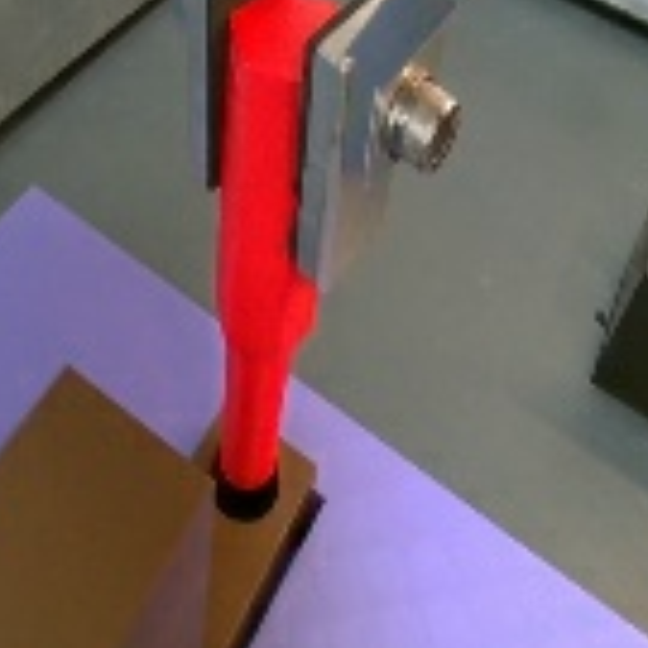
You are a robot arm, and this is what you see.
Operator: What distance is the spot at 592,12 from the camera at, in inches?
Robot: 19.5 inches
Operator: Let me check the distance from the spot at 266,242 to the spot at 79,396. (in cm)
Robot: 4.5 centimeters
